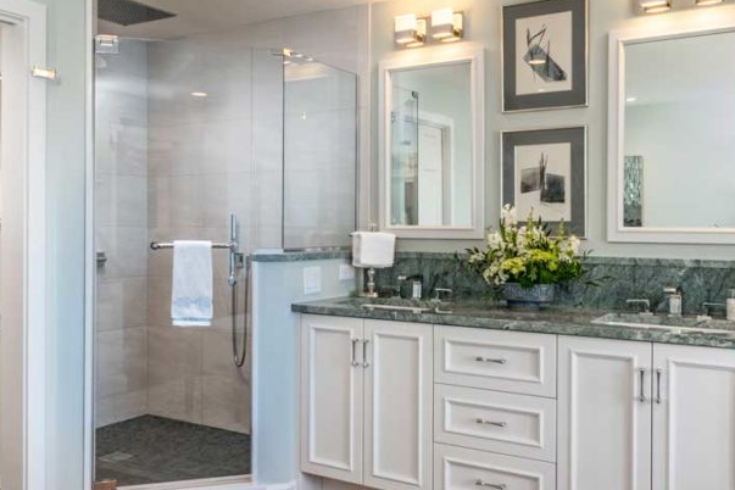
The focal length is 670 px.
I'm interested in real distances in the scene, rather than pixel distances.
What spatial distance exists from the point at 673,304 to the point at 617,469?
0.78 meters

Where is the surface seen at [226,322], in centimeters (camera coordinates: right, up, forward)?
(-64, -36, 319)

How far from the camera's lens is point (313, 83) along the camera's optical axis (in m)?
3.48

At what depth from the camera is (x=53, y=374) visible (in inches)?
119

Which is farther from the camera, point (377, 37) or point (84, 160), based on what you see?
point (377, 37)

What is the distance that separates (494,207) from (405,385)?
39.6 inches

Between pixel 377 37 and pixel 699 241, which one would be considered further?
pixel 377 37

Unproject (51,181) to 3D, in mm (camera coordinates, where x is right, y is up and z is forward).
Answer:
(-1324, 271, 2999)

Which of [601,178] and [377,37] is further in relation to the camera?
[377,37]

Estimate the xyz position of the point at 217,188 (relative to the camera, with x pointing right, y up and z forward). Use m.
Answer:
(-0.68, 0.26, 3.17)

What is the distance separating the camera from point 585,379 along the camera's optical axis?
2.53 m

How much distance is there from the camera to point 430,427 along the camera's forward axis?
290 centimetres

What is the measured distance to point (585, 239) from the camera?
3.11m

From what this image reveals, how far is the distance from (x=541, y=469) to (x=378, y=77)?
7.29ft

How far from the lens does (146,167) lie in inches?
123

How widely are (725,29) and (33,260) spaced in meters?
3.06

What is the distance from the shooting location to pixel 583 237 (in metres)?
3.11

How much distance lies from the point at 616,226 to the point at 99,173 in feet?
7.64

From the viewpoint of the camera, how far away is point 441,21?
135 inches

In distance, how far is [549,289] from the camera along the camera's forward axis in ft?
9.82

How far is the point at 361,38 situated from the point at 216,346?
6.09 feet
